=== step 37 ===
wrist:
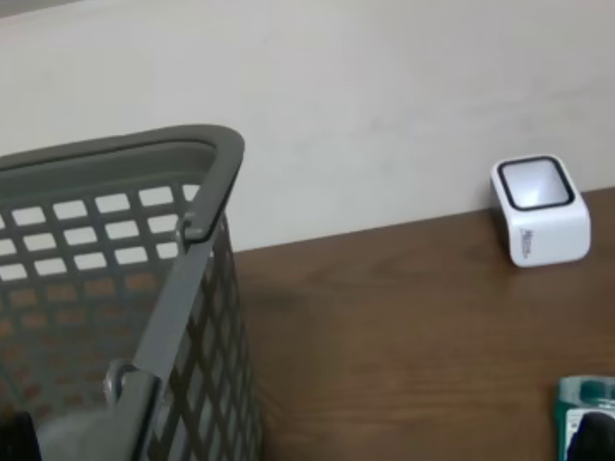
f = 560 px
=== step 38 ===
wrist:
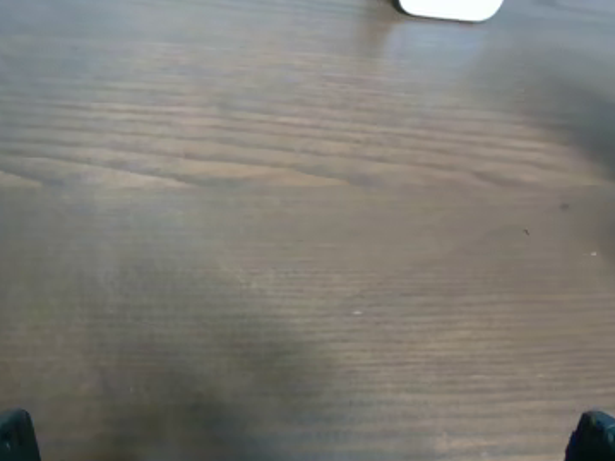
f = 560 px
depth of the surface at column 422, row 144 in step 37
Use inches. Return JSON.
{"result_in": 28.1}
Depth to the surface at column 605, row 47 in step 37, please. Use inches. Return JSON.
{"result_in": 26.1}
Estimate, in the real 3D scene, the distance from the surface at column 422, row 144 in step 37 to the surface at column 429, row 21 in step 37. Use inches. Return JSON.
{"result_in": 5.8}
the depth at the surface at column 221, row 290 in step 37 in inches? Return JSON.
{"result_in": 12.4}
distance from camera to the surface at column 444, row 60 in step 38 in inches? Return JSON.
{"result_in": 16.3}
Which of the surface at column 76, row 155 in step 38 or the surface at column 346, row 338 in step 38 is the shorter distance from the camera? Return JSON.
{"result": "surface at column 346, row 338 in step 38"}
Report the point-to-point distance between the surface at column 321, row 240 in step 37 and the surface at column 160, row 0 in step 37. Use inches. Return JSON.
{"result_in": 14.1}
